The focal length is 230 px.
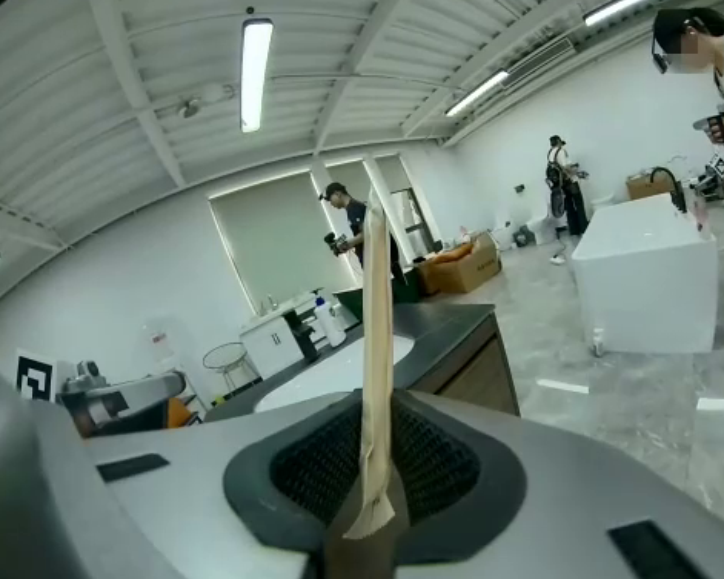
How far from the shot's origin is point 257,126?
6.240 ft

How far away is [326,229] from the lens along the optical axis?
140.59 inches

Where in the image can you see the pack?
(375, 329)

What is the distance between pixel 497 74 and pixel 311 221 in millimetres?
3482

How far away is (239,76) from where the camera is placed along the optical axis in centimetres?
140.5

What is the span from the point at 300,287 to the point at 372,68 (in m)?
3.00

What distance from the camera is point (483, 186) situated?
431.9 cm

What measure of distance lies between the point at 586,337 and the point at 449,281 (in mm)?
2106

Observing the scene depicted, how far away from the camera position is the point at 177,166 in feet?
7.04

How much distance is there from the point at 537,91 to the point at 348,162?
3.60 m

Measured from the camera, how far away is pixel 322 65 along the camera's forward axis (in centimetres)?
177.3

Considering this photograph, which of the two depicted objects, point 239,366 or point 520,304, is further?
point 239,366

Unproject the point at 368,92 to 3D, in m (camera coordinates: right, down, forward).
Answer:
(0.044, -2.606, 2.498)

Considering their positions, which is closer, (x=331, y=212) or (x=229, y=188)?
(x=229, y=188)

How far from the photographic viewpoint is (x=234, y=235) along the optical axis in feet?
9.68

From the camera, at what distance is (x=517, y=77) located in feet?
7.40

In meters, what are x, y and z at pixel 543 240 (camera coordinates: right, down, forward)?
(3.133, -0.827, 3.305)

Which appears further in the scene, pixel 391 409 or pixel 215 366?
pixel 215 366
